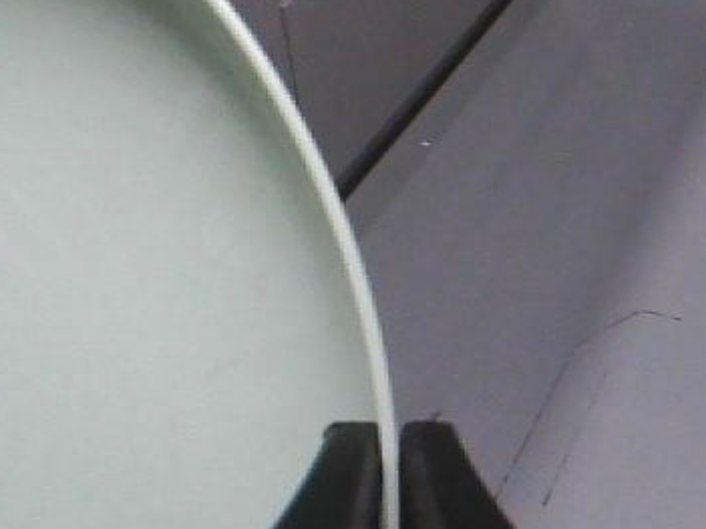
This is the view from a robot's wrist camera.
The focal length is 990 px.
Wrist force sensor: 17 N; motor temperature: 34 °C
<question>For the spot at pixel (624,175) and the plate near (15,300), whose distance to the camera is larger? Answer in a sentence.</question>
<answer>Seen from the camera, of the spot at pixel (624,175) and the plate near (15,300) the further one is the spot at pixel (624,175).</answer>
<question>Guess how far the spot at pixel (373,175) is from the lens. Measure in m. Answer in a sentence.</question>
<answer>From the lens, the spot at pixel (373,175) is about 1.900 m away.</answer>
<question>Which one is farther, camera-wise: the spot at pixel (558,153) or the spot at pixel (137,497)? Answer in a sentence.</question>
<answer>Of the two, the spot at pixel (558,153) and the spot at pixel (137,497), the farther is the spot at pixel (558,153).</answer>
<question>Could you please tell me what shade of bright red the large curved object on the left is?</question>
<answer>The large curved object on the left is not red; it is a pale greenish white.</answer>
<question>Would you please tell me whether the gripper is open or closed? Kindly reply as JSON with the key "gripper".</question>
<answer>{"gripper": "closed"}</answer>
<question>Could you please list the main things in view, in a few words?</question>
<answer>Pale plate, grey surface, dark gripper fingers</answer>
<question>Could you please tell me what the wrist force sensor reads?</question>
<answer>17 N</answer>
